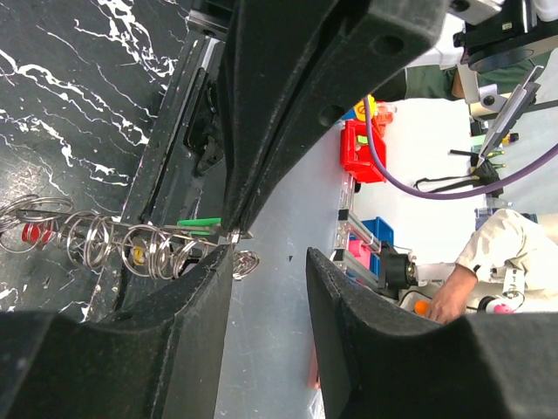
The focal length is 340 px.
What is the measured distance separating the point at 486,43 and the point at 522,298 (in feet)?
2.339

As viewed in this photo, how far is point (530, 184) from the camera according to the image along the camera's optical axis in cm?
244.7

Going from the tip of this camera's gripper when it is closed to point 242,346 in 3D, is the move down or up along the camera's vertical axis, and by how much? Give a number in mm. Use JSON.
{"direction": "down", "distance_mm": 193}

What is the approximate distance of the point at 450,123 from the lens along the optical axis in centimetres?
252.5

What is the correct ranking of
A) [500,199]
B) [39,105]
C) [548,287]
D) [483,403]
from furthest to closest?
[500,199] > [548,287] > [39,105] > [483,403]

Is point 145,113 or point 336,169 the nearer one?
point 145,113

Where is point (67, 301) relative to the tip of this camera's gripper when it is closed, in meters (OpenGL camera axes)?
(-0.200, -0.069, -0.183)

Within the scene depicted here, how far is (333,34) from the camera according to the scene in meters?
0.089

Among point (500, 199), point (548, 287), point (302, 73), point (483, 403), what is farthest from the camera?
point (500, 199)

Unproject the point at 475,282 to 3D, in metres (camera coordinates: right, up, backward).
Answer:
(0.507, -0.175, -0.845)

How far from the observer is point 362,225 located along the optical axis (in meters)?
0.969

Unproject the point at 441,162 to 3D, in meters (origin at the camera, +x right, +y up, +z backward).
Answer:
(1.234, 0.361, -2.479)

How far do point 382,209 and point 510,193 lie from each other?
942 millimetres

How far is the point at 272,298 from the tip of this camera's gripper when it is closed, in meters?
0.481

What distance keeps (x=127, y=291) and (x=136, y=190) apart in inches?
4.61

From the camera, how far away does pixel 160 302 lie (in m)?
0.084

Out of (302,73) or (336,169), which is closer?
(302,73)

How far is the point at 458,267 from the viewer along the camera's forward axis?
872mm

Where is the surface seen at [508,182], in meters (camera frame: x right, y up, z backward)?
(0.236, 0.030, -0.338)

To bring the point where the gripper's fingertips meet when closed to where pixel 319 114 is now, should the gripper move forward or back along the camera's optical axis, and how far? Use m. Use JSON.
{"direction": "back", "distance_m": 0.032}

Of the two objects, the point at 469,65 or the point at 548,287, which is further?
the point at 548,287

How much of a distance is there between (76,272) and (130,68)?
24.6 centimetres

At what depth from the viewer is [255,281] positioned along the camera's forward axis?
0.573 metres

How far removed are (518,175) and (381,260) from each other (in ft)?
2.550

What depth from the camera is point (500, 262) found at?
2.871 feet

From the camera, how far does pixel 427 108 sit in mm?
2632

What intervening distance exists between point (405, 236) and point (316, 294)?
246.2cm
